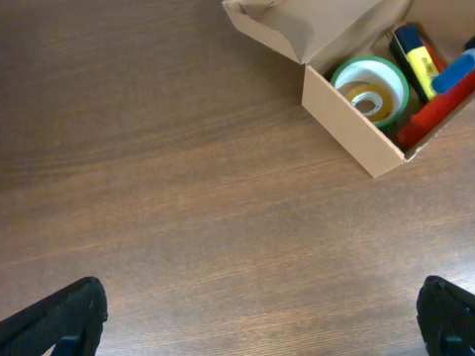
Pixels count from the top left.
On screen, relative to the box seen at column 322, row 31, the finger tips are lower.
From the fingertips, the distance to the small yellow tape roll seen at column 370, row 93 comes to 36cm.
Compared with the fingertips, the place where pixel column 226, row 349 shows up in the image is lower.
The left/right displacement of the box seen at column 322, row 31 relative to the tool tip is 6cm to the right.
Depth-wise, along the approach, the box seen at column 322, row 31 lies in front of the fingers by 29cm.
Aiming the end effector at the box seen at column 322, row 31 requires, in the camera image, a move up.
